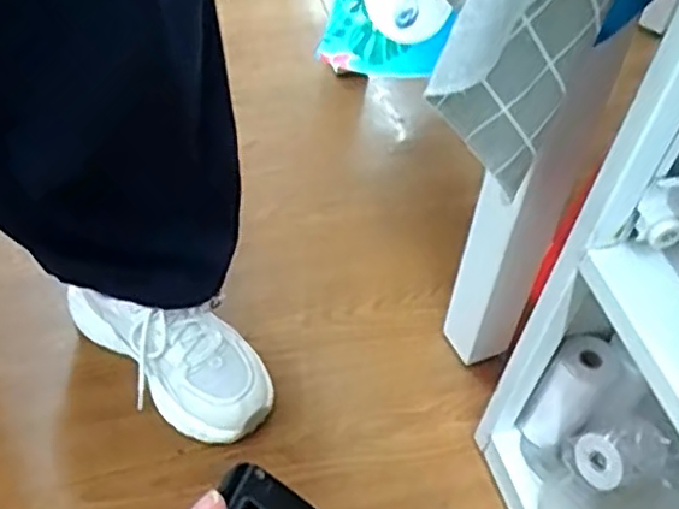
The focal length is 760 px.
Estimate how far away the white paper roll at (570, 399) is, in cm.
65.1
